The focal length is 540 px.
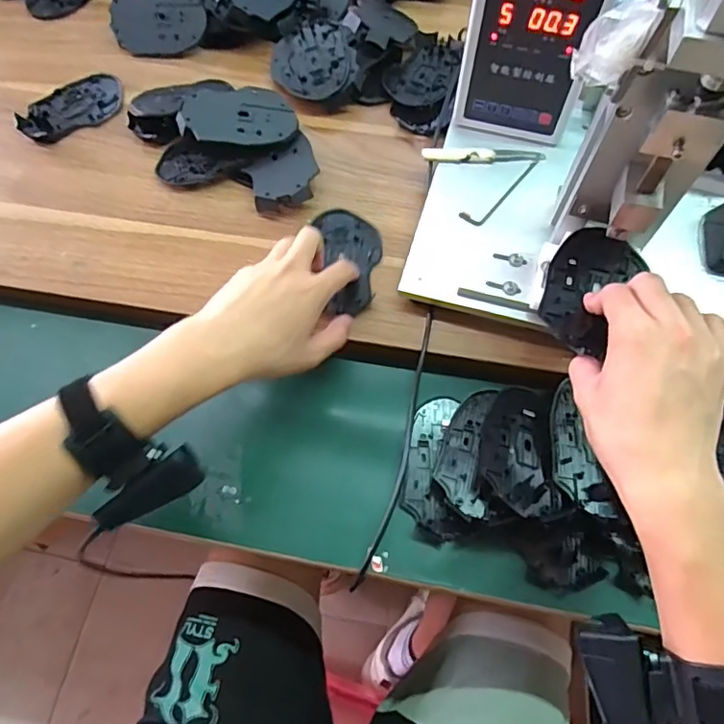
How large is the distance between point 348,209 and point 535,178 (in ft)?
0.587

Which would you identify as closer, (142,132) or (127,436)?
(127,436)

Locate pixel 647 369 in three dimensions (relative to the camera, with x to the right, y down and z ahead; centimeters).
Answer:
(16.5, 0.4, 31.0)

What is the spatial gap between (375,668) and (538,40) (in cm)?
96.4

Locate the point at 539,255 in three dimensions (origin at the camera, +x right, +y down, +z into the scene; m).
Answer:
(0.151, -0.090, 0.456)

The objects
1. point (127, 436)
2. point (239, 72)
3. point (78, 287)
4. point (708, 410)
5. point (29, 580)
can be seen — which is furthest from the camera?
point (29, 580)

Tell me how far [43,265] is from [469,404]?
415 mm

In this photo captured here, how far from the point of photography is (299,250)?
1.390 ft

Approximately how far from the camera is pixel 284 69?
0.584 m

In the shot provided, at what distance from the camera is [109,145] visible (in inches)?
22.23

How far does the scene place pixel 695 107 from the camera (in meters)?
0.293

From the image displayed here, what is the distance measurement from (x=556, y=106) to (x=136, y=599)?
3.824ft

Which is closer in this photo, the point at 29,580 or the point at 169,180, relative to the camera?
the point at 169,180

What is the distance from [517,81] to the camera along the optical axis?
1.565 ft

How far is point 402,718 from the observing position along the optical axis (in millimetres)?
563

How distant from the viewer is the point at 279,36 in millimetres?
599

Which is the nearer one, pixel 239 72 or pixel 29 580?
pixel 239 72

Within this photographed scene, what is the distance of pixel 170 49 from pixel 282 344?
1.480 feet

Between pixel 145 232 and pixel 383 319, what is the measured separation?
249mm

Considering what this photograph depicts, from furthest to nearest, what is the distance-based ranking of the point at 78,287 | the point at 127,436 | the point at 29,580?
the point at 29,580 → the point at 78,287 → the point at 127,436

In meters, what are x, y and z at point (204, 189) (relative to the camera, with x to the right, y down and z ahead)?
(-0.159, -0.173, 0.539)

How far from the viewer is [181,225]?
521 millimetres

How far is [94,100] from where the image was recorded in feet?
1.933
